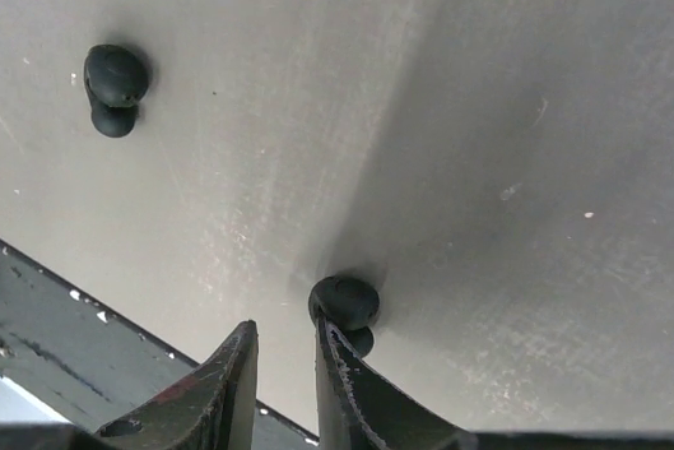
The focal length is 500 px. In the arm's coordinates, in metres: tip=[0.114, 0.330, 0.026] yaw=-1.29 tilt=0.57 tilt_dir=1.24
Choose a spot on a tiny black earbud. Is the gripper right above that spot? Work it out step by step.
Tiny black earbud: at (116, 77)
Where the gripper would land: (312, 302)
Gap right in the picture ≈ -0.055 m
Gap up in the picture ≈ 0.067 m
Picture right, in the arm's axes = (cos(yaw), sin(yaw)) = (cos(-1.29), sin(-1.29)) = (0.277, -0.961)
Picture up, in the arm's axes = (-sin(yaw), cos(yaw)) = (0.961, 0.277)
Move = gap right × picture right + gap up × picture up = -0.055 × (0.277, -0.961) + 0.067 × (0.961, 0.277) = (0.049, 0.071) m
Target = tip + move = (0.114, 0.330) + (0.049, 0.071) = (0.163, 0.401) m
Length of the move = √(0.049² + 0.071²) = 0.086 m
Lined up (within 0.02 m)? 0.086 ≥ 0.02, so no
